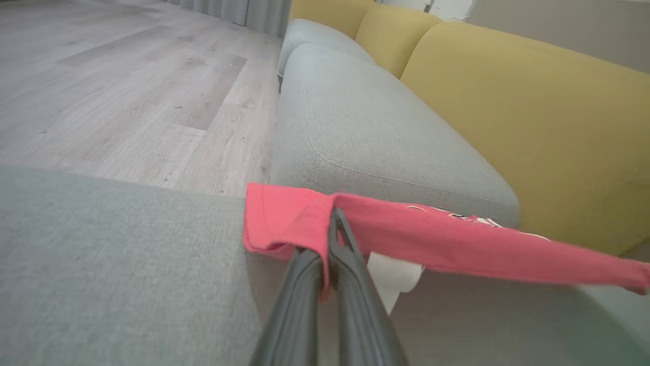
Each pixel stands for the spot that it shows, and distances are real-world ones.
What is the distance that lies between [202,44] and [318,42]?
3.555ft

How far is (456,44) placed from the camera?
100.5 centimetres

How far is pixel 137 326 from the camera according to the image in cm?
13.5

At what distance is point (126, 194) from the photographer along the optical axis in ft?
0.694

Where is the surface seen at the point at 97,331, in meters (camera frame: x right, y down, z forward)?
(-0.123, 0.075, 0.127)

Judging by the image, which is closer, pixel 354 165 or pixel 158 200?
pixel 158 200

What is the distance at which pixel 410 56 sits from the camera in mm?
1377

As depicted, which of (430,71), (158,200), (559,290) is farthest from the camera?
(430,71)

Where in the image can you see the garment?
(436, 241)

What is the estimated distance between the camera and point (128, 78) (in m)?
1.126

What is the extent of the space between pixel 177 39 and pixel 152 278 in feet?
7.410

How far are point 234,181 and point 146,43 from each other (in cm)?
143.5

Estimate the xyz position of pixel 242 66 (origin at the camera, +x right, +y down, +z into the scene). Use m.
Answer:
(-0.589, -0.907, 1.757)

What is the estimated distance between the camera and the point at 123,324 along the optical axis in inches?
5.26

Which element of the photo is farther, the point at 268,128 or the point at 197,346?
the point at 268,128

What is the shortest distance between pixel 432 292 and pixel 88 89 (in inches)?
54.48

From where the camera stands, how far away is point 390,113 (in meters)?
0.654

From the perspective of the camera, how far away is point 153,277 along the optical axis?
16.0cm
